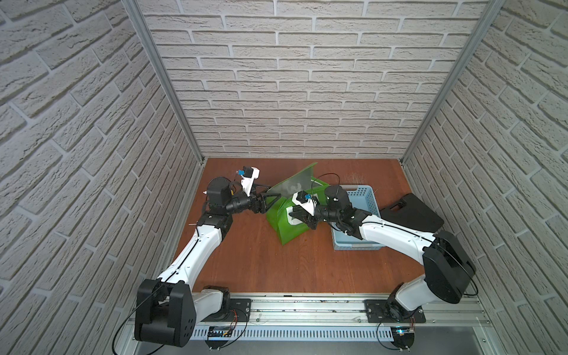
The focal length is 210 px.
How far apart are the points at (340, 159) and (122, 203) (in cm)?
100.3
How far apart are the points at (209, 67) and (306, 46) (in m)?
0.400
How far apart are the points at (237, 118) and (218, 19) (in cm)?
40.6
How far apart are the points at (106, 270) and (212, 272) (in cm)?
32.9
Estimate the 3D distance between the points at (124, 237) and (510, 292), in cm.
123.9
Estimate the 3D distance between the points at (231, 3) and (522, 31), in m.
0.891
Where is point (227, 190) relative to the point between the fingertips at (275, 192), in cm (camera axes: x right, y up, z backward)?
-13.2, 1.2, 12.1
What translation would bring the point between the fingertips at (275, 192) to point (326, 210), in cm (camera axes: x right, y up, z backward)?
17.2, -5.6, 3.3
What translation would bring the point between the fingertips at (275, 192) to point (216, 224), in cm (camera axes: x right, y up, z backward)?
-14.9, -7.7, 16.7
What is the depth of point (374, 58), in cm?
84.8
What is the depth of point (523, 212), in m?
0.619
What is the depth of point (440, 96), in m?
0.939
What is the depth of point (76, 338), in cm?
55.5
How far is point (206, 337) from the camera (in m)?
0.709
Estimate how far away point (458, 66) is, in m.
0.841
